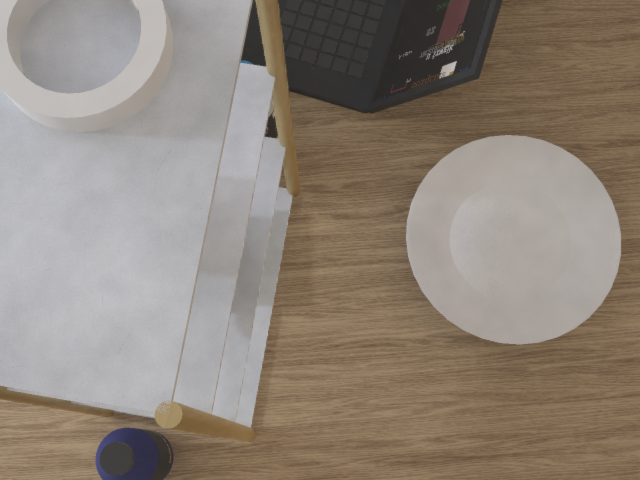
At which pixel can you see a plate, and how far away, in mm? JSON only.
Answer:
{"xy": [513, 239], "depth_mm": 1071}

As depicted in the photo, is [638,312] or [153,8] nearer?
[153,8]

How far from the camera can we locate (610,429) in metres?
1.03

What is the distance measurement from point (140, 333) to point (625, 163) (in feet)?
2.41

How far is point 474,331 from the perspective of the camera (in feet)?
3.38

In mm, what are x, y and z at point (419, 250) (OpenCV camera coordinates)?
(110, 12, 1054)

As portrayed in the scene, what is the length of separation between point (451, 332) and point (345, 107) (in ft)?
0.94

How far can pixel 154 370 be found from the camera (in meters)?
0.52

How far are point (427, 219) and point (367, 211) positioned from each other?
0.07 metres

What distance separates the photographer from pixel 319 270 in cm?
106.9

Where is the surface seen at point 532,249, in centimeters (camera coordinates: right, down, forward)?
(23.7, 1.1, 106.8)

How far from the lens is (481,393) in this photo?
103.8cm

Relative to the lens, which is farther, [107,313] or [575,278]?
[575,278]

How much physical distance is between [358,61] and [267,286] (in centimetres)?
28.3

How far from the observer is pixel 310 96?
3.640 ft

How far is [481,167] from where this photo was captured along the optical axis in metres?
1.08

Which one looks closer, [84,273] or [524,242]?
[84,273]

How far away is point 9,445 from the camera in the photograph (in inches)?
40.60
